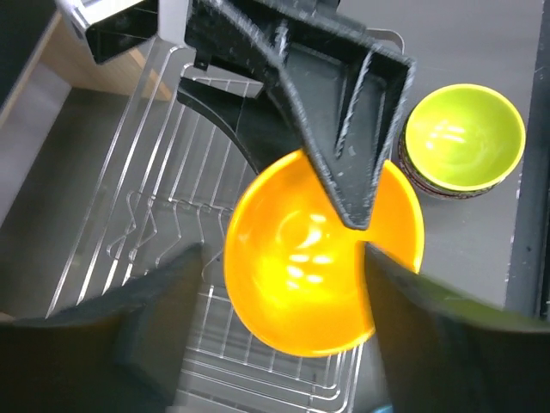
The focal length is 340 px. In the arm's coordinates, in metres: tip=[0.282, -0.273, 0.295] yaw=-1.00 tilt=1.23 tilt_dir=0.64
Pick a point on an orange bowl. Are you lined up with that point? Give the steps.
Orange bowl: at (293, 261)
Where the gripper would land if it went straight down: (301, 270)
Gap right in the picture ≈ -0.005 m
Gap up in the picture ≈ 0.005 m
Picture right, in the arm's axes = (cos(yaw), sin(yaw)) = (cos(-1.00), sin(-1.00)) = (0.540, -0.841)
Picture up, in the arm's axes = (-sin(yaw), cos(yaw)) = (0.841, 0.540)
Move = gap right × picture right + gap up × picture up = -0.005 × (0.540, -0.841) + 0.005 × (0.841, 0.540) = (0.002, 0.007) m
New position = tip + move = (0.282, -0.273) + (0.002, 0.007) = (0.284, -0.266) m
Distance to move = √(0.002² + 0.007²) = 0.007 m
Lined up (within 0.02 m)? 0.007 < 0.02, so yes
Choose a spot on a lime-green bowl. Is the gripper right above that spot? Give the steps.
Lime-green bowl: at (465, 131)
Where the gripper would land if it went straight down: (301, 270)
Gap right in the picture ≈ 0.162 m
Gap up in the picture ≈ 0.174 m
Picture right, in the arm's axes = (cos(yaw), sin(yaw)) = (cos(-1.00), sin(-1.00)) = (0.540, -0.841)
Picture up, in the arm's axes = (-sin(yaw), cos(yaw)) = (0.841, 0.540)
Move = gap right × picture right + gap up × picture up = 0.162 × (0.540, -0.841) + 0.174 × (0.841, 0.540) = (0.234, -0.042) m
New position = tip + move = (0.282, -0.273) + (0.234, -0.042) = (0.516, -0.315) m
Distance to move = √(0.234² + (-0.042)²) = 0.238 m
Lined up (within 0.02 m)? 0.238 ≥ 0.02, so no
